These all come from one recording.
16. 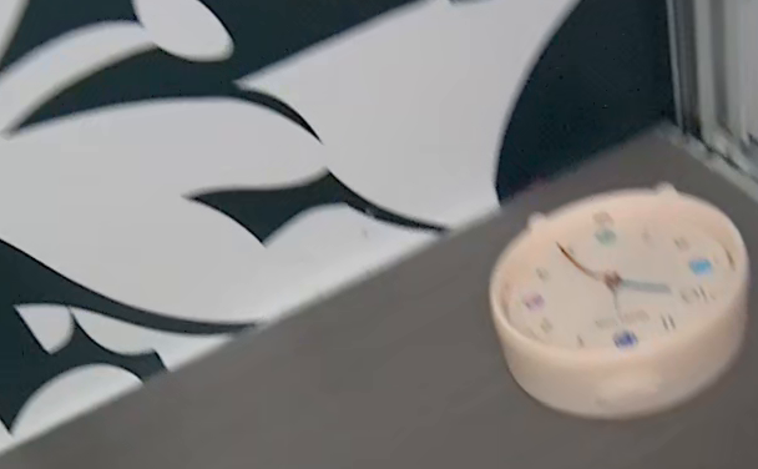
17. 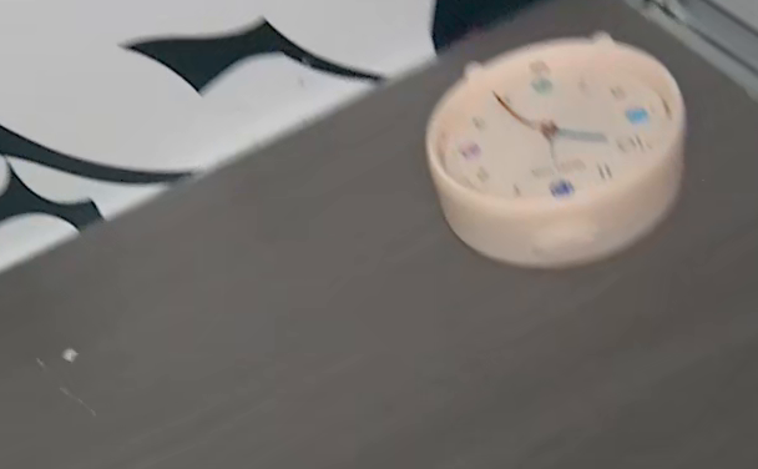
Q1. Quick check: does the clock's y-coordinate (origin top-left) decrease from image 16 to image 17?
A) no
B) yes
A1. B)

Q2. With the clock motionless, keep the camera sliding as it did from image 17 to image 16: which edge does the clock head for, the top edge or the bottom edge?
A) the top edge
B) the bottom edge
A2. B)

